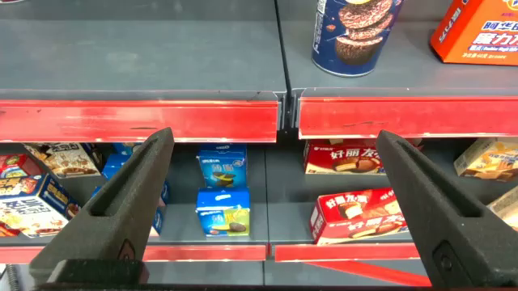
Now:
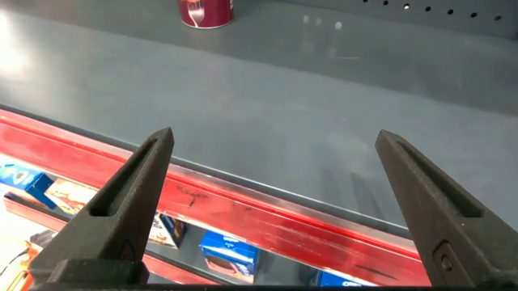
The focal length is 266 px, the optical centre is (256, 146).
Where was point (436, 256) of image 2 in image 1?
on the gripper
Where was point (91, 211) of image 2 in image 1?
on the gripper
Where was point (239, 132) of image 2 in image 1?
[26, 69]
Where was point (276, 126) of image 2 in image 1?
[63, 58]
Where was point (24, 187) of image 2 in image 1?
out of view
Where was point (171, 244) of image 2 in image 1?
hidden
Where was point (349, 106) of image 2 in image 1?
[135, 33]
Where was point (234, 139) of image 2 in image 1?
[19, 74]
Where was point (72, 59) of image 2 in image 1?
out of view
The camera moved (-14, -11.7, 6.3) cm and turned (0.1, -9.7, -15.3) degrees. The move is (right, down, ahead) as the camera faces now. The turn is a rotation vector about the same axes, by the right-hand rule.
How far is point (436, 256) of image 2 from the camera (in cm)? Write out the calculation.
Match in image 1: it moves with the camera, so can't triangulate
Depth ≈ 8.3 cm
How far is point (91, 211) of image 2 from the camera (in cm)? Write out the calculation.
Match in image 1: it moves with the camera, so can't triangulate
Depth ≈ 7.8 cm
